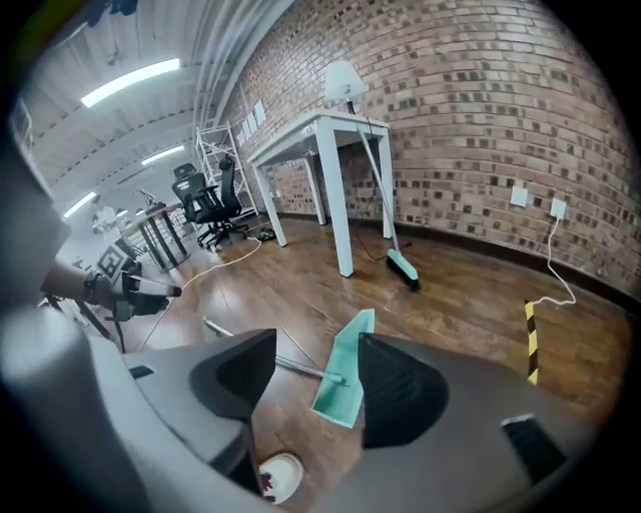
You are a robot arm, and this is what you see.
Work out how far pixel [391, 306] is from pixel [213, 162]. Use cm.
Best guess: 359.7 cm.
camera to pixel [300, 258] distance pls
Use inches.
It's roughly 40.8 in from the lens.
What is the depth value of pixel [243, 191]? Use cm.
The camera is 269.3 cm from pixel [243, 191].
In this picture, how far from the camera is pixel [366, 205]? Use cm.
Around 110.7 cm.
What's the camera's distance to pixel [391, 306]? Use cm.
About 55.1 cm.
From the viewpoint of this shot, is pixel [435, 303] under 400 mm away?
Nope
